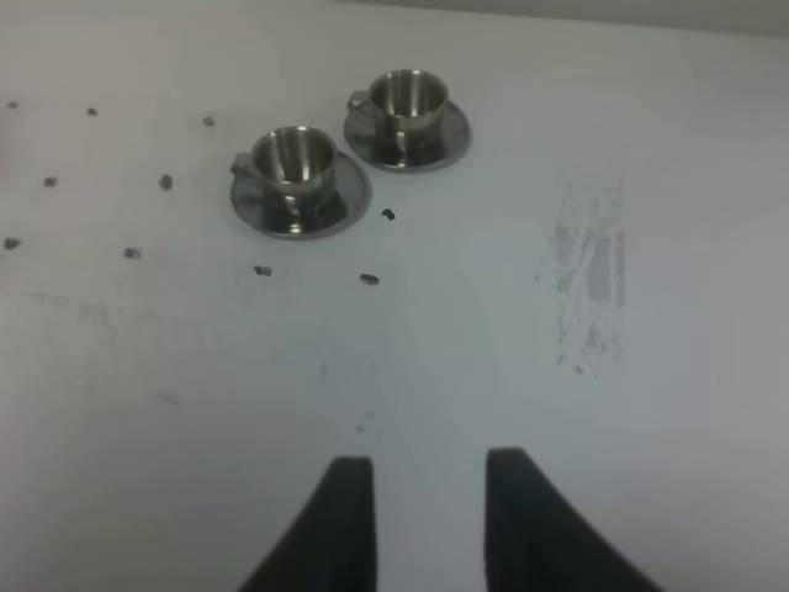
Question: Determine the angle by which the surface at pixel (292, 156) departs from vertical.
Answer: 39 degrees

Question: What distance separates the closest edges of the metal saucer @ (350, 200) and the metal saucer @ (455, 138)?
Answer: 1.4 centimetres

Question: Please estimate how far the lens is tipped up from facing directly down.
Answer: 41 degrees

